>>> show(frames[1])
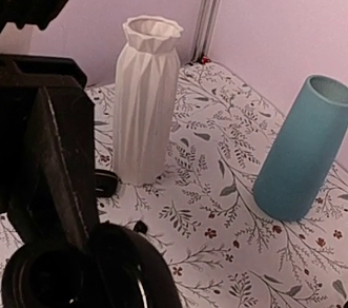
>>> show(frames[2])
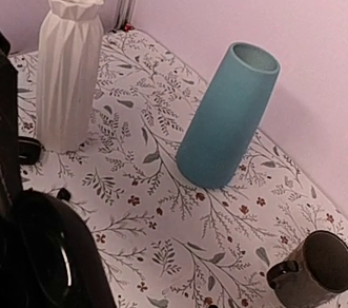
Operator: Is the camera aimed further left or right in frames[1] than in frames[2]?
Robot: left
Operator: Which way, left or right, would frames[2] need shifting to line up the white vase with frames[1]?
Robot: right
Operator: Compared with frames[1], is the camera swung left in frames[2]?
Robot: no
